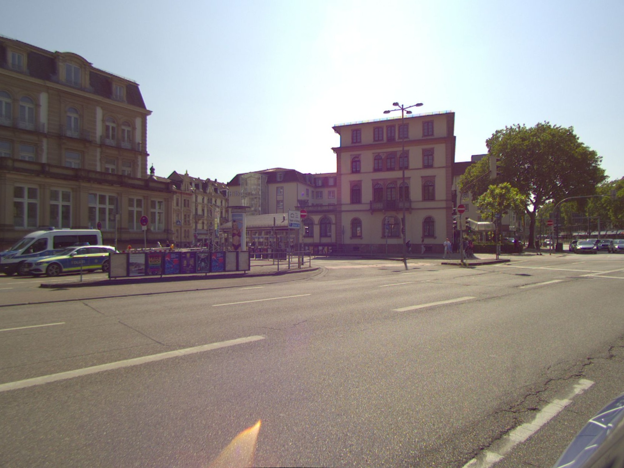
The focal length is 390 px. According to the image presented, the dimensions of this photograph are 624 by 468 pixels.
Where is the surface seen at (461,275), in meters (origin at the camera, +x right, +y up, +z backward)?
(6.21, -1.66, -16.52)

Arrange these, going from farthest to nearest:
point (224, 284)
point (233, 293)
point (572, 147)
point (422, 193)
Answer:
point (572, 147) → point (422, 193) → point (224, 284) → point (233, 293)

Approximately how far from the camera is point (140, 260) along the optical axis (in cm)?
1491

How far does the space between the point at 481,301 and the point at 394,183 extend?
4042 centimetres

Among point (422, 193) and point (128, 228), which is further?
point (422, 193)

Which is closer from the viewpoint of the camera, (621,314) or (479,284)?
(621,314)

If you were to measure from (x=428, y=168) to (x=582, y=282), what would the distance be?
35076 mm

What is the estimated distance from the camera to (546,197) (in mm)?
67402

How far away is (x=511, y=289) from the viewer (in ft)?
35.9

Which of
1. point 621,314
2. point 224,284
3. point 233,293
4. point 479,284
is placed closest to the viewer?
point 621,314

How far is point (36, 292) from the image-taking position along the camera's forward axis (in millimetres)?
11452

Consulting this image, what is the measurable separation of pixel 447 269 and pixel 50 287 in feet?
58.3

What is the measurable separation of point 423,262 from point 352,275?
37.5 ft

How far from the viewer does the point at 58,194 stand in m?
28.5

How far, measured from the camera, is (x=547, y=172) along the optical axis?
5757 cm

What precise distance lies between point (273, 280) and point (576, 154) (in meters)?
57.3

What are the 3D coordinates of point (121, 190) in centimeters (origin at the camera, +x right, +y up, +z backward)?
(-1639, 359, -3236)

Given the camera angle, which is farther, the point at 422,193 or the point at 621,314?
the point at 422,193

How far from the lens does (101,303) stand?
9270mm

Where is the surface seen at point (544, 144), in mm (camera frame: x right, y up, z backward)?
(35143, 13127, -60523)

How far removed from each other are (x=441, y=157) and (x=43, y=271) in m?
40.8

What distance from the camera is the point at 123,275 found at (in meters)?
14.5

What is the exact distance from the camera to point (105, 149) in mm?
37431
